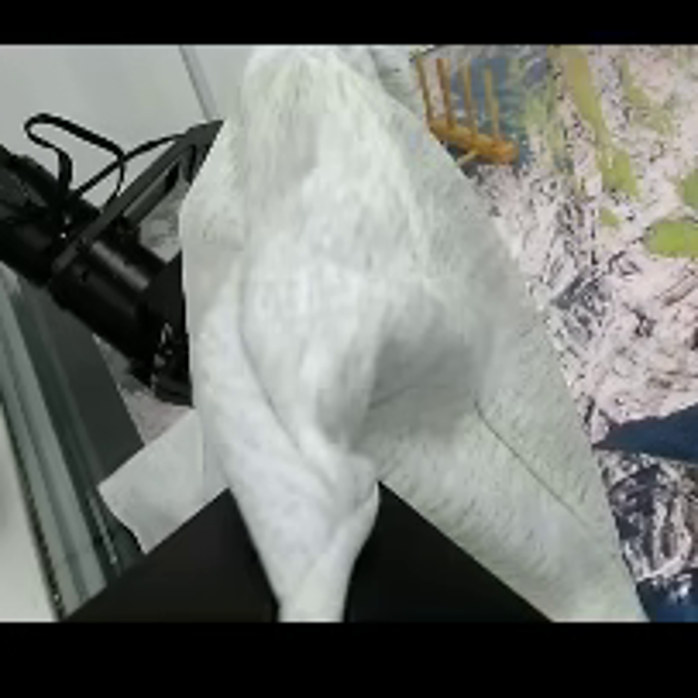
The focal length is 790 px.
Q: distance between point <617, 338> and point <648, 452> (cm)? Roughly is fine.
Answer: About 13 centimeters
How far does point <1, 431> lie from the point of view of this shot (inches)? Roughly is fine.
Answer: About 31 inches
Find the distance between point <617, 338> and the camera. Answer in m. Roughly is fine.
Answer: About 0.68 meters
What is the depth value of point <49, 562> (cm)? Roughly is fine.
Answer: About 63 centimeters
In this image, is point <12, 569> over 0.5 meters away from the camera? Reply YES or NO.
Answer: YES
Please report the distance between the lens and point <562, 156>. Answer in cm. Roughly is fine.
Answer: About 94 centimeters
